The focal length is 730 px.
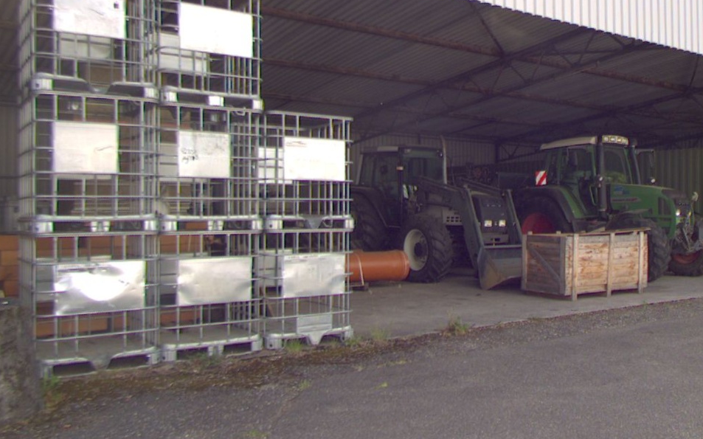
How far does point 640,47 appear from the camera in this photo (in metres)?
16.6

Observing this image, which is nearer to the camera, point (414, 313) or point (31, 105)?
point (31, 105)

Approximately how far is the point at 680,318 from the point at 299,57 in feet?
35.5

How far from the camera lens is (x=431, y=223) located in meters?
13.6

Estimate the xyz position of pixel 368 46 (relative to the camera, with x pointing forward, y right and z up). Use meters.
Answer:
(16.40, 0.41, 3.72)

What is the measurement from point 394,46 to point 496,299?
7537 mm

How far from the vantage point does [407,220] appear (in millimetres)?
14147

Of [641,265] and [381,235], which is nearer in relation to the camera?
[641,265]

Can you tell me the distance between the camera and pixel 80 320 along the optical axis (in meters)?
8.03

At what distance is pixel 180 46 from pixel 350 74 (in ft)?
39.2

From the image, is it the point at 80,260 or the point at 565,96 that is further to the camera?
the point at 565,96

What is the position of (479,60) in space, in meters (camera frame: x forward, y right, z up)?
(17.66, 3.16, 3.76)

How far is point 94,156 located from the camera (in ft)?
21.4

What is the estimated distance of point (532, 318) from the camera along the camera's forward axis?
9.07m

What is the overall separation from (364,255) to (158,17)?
660 cm

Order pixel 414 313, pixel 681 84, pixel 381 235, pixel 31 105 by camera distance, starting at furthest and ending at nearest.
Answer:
1. pixel 681 84
2. pixel 381 235
3. pixel 414 313
4. pixel 31 105

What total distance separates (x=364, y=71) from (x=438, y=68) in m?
1.90

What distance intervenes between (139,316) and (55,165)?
1.76m

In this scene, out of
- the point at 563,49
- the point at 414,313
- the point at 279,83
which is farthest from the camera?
the point at 279,83

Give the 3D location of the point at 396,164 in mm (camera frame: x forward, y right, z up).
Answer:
(15059, 962, 1078)

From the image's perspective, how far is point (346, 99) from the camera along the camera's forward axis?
2110cm

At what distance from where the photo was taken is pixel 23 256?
743 cm

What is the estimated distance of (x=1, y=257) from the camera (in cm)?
756
